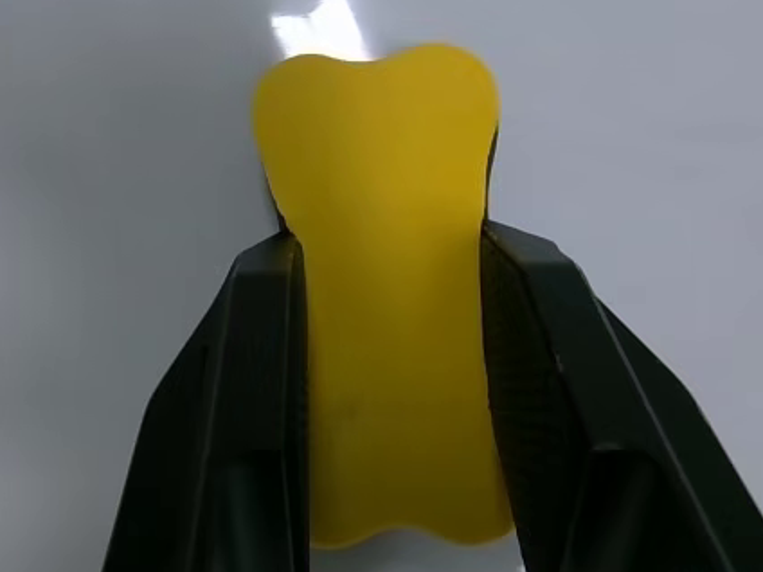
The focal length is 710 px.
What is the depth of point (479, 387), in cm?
9.1
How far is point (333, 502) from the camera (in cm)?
8.5
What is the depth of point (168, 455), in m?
0.063
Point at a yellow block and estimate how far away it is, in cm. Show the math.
Position in the image: (375, 146)
Edge pixels: (374, 62), (390, 527)
Size in pixels = sqrt((390 - 374)**2 + (527 - 62)**2) = 465 px
Real size ~ 6.2 cm
Distance = focal length * real size / size in pixels = 710 * 6.2 / 465 = 9.5 cm
